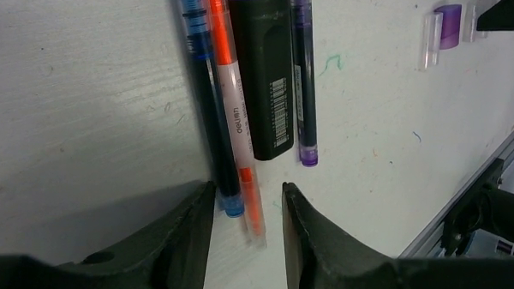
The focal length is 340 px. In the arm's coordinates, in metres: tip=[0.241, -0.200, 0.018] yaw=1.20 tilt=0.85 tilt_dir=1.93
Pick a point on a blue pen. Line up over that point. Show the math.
Blue pen: pixel (199, 69)
Going straight down, the gripper lands at: (240, 180)
Gap right in the image ≈ -0.017 m
Gap up in the image ≈ 0.052 m
Image right, in the arm's axes = (cos(yaw), sin(yaw)) = (cos(1.20), sin(1.20)) = (0.362, 0.932)
Image up, in the arm's axes = (-sin(yaw), cos(yaw)) = (-0.932, 0.362)
Move = gap right × image right + gap up × image up = -0.017 × (0.362, 0.932) + 0.052 × (-0.932, 0.362) = (-0.055, 0.003) m
New position = tip + move = (0.241, -0.200) + (-0.055, 0.003) = (0.186, -0.197) m
Distance to move = √((-0.055)² + 0.003²) = 0.055 m
Lined up before moving (within 0.02 m)? 0.055 ≥ 0.02, so no
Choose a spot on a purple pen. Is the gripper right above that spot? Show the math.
Purple pen: pixel (301, 52)
Going straight down, the gripper lands at: (240, 180)
Gap right in the image ≈ 0.039 m
Gap up in the image ≈ 0.056 m
Image right, in the arm's axes = (cos(yaw), sin(yaw)) = (cos(1.20), sin(1.20)) = (0.362, 0.932)
Image up, in the arm's axes = (-sin(yaw), cos(yaw)) = (-0.932, 0.362)
Move = gap right × image right + gap up × image up = 0.039 × (0.362, 0.932) + 0.056 × (-0.932, 0.362) = (-0.038, 0.057) m
New position = tip + move = (0.241, -0.200) + (-0.038, 0.057) = (0.203, -0.143) m
Distance to move = √((-0.038)² + 0.057²) = 0.069 m
Lined up (within 0.02 m)? 0.069 ≥ 0.02, so no
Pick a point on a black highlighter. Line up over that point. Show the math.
Black highlighter: pixel (260, 69)
Going straight down, the gripper lands at: (240, 180)
Gap right in the image ≈ 0.008 m
Gap up in the image ≈ 0.051 m
Image right, in the arm's axes = (cos(yaw), sin(yaw)) = (cos(1.20), sin(1.20)) = (0.362, 0.932)
Image up, in the arm's axes = (-sin(yaw), cos(yaw)) = (-0.932, 0.362)
Move = gap right × image right + gap up × image up = 0.008 × (0.362, 0.932) + 0.051 × (-0.932, 0.362) = (-0.045, 0.026) m
New position = tip + move = (0.241, -0.200) + (-0.045, 0.026) = (0.196, -0.174) m
Distance to move = √((-0.045)² + 0.026²) = 0.052 m
Lined up before moving (within 0.02 m)? 0.052 ≥ 0.02, so no
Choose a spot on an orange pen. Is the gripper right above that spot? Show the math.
Orange pen: pixel (229, 91)
Going straight down, the gripper lands at: (240, 180)
Gap right in the image ≈ -0.005 m
Gap up in the image ≈ 0.043 m
Image right, in the arm's axes = (cos(yaw), sin(yaw)) = (cos(1.20), sin(1.20)) = (0.362, 0.932)
Image up, in the arm's axes = (-sin(yaw), cos(yaw)) = (-0.932, 0.362)
Move = gap right × image right + gap up × image up = -0.005 × (0.362, 0.932) + 0.043 × (-0.932, 0.362) = (-0.042, 0.011) m
New position = tip + move = (0.241, -0.200) + (-0.042, 0.011) = (0.199, -0.189) m
Distance to move = √((-0.042)² + 0.011²) = 0.043 m
Lined up (within 0.02 m)? 0.043 ≥ 0.02, so no
